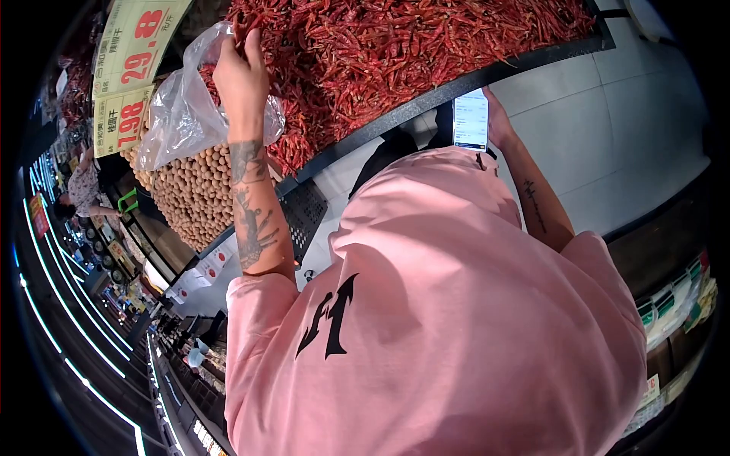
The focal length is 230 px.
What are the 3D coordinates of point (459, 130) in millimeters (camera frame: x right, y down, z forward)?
(186, -198, 440)

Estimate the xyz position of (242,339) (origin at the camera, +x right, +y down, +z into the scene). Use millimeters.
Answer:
(-154, 139, 223)

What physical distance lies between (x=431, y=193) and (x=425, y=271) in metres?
0.119

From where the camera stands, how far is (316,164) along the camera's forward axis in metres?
0.472

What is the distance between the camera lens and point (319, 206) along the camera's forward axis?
1480 millimetres

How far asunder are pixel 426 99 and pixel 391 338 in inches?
13.85

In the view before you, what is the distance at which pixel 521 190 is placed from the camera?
1.175ft

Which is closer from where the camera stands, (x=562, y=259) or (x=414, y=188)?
(x=562, y=259)

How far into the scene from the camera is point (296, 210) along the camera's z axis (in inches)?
50.97

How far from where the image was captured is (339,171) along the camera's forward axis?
1.553 m

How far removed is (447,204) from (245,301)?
0.906 feet

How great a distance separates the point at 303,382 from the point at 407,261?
0.147m

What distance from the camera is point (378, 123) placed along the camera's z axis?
0.387m

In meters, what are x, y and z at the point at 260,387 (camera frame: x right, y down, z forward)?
(-0.103, 0.153, 0.159)

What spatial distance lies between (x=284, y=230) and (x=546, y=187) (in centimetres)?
43.5

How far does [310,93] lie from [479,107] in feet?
1.089

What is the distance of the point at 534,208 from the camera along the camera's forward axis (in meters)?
0.330

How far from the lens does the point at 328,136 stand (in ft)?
1.411

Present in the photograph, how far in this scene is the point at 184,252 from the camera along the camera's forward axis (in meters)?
1.896
